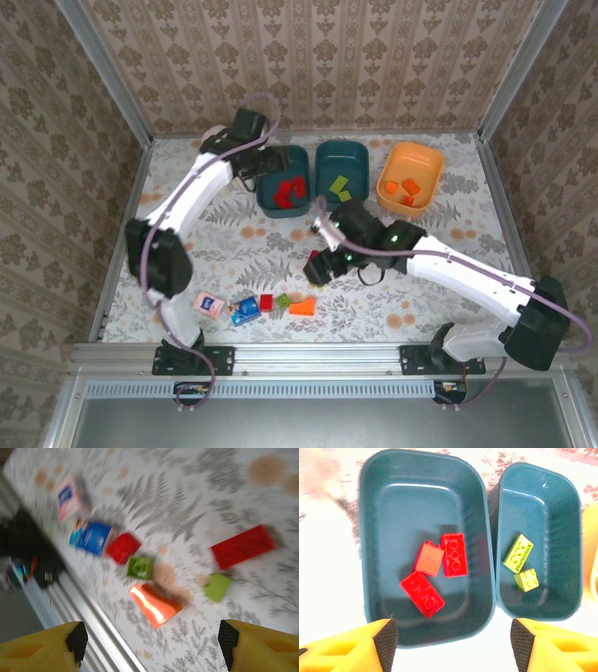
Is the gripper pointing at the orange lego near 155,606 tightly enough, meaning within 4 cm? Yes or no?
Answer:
No.
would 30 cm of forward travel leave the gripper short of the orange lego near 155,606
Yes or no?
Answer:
No.
